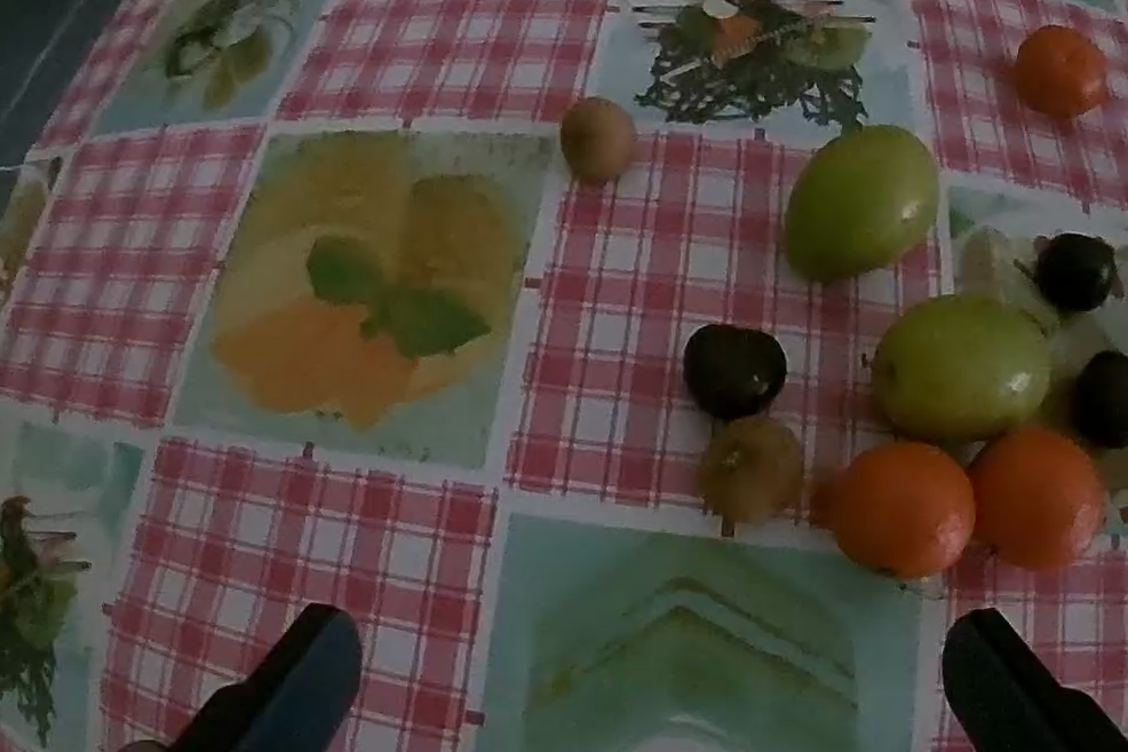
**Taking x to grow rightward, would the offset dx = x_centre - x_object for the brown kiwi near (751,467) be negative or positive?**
negative

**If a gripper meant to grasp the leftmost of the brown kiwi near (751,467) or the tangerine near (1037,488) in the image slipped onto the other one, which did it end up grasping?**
the tangerine

